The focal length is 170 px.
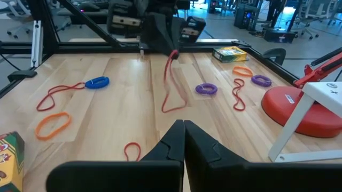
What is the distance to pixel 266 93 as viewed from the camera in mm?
393

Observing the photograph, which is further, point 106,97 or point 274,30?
point 274,30

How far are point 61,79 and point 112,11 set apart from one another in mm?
287

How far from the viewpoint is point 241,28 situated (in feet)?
14.052

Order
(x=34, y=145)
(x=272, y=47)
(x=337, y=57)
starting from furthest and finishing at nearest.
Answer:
(x=272, y=47), (x=337, y=57), (x=34, y=145)

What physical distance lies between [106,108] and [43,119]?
4.55 inches

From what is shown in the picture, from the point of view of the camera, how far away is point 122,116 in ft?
1.123

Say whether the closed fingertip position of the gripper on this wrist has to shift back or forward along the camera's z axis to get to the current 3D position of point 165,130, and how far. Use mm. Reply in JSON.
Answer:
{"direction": "forward", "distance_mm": 206}

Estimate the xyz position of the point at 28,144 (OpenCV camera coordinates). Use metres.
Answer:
(-0.230, 0.077, 0.278)

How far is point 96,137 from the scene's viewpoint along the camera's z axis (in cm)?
29.5

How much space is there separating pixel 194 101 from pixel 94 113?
214mm

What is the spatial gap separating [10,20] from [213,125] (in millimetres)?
4726

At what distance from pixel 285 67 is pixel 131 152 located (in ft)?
9.722

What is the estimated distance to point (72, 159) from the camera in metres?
0.258

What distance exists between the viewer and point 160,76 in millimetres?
487

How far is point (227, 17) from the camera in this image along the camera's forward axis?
5437 millimetres

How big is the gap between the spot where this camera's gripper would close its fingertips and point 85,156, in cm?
22.0

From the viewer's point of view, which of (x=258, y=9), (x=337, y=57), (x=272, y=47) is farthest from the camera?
(x=258, y=9)

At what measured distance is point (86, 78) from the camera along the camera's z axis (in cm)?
45.9

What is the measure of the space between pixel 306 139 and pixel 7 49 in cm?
87.5

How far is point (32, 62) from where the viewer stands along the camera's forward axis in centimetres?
50.9

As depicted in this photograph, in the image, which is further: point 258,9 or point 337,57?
point 258,9

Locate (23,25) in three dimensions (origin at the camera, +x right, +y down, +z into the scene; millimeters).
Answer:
(-2965, -1439, 3475)

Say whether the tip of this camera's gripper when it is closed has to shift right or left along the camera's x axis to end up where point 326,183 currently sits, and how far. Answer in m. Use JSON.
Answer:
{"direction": "right", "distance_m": 0.022}

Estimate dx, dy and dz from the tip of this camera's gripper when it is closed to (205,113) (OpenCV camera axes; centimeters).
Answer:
(6.4, 1.6, 25.3)

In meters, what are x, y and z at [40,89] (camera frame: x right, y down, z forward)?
(-0.311, -0.018, 0.412)
